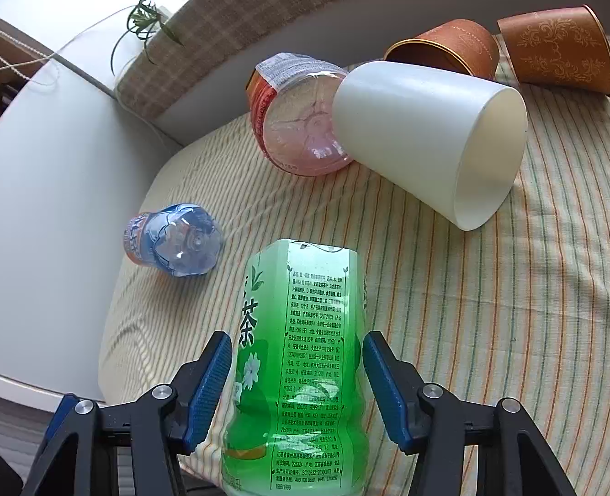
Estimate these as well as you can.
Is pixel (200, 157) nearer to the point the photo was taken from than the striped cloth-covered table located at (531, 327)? no
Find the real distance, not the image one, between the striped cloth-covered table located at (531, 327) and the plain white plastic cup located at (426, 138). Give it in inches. About 3.8 inches.
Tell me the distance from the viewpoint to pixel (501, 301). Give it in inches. Around 4.3 inches.
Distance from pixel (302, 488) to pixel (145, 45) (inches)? They're about 23.4 inches apart.
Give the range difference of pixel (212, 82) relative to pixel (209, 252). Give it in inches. It's 7.5 inches deeper.
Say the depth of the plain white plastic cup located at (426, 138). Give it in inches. It's roughly 3.8 inches from the lens.
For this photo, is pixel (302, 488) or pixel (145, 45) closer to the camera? Pixel (302, 488) is in front.
